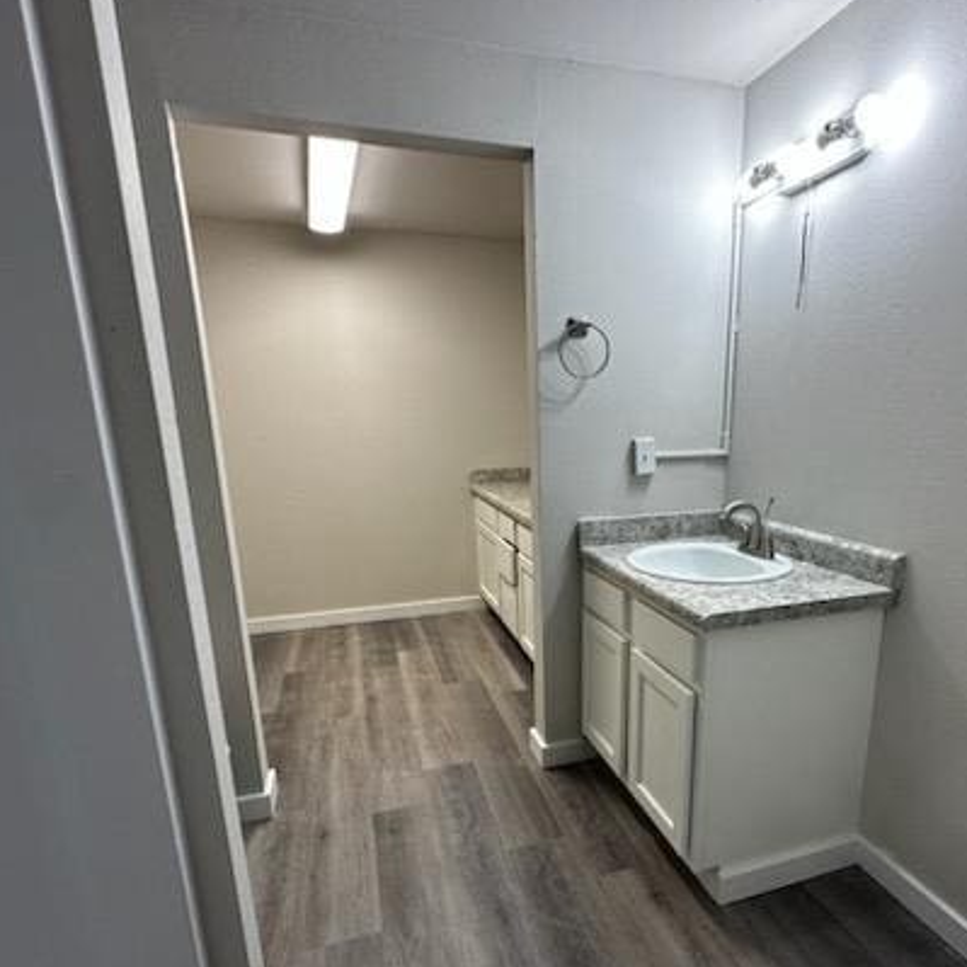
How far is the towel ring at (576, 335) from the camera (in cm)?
195.7
